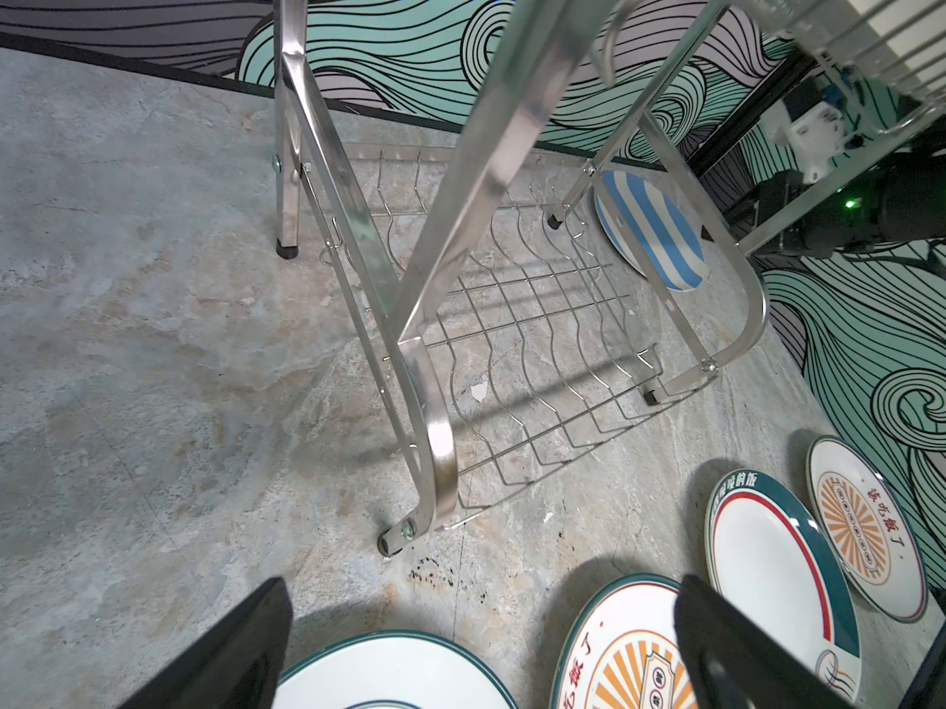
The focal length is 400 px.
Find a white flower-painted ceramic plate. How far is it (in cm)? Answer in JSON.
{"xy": [772, 565], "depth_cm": 41.4}
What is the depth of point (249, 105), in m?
0.37
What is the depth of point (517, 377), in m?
0.37
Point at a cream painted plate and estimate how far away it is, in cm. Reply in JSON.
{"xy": [618, 666], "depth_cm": 29.5}
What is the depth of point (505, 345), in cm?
38.0
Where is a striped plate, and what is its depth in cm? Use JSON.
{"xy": [666, 232], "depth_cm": 60.1}
